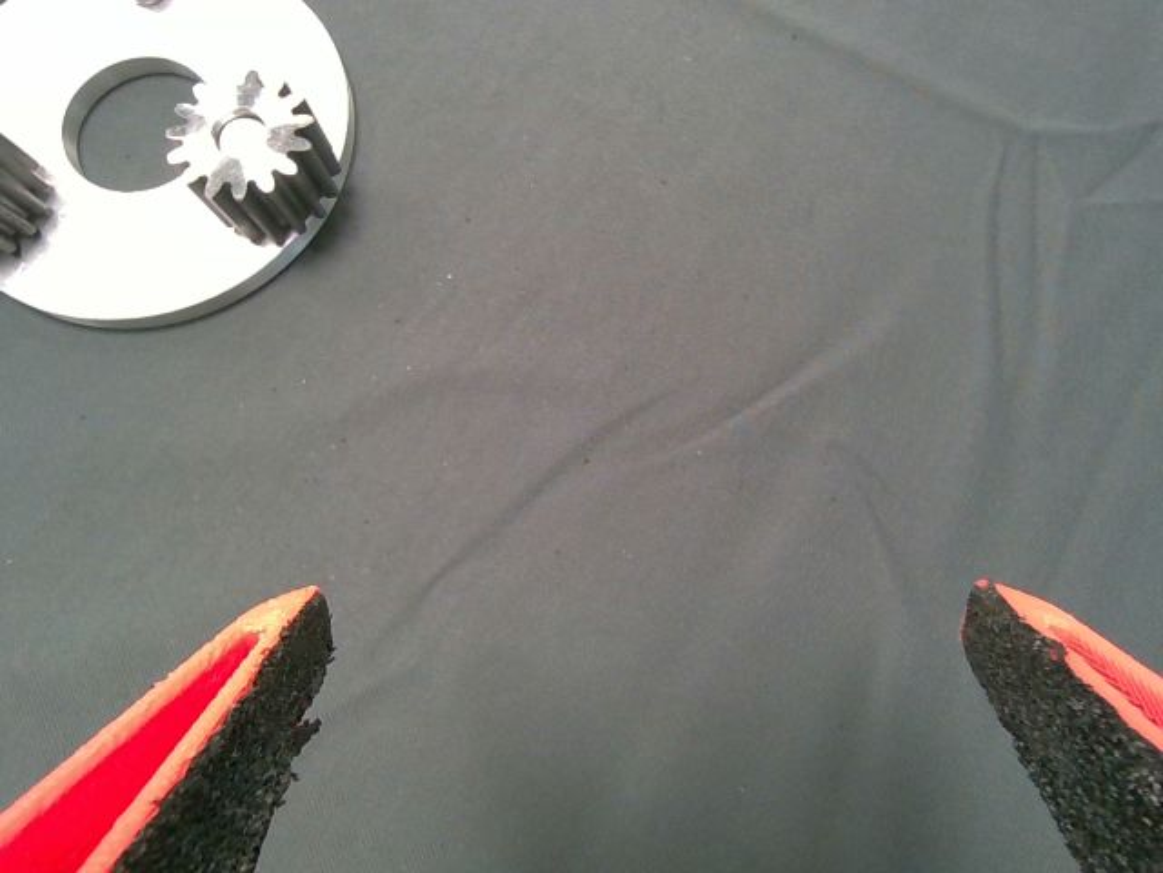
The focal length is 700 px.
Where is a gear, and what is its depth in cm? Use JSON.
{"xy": [257, 153], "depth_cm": 18.9}
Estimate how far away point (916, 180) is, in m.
0.230
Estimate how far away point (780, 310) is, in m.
0.219
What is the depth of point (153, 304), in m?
0.209
